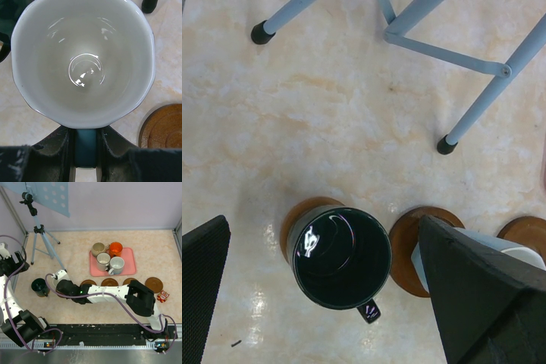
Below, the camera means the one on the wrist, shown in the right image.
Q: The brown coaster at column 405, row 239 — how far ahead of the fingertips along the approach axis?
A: approx. 0.11 m
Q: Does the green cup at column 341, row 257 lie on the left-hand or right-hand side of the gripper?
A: right
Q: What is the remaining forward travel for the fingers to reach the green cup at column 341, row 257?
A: approx. 0.09 m
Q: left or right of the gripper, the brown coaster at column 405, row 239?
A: right
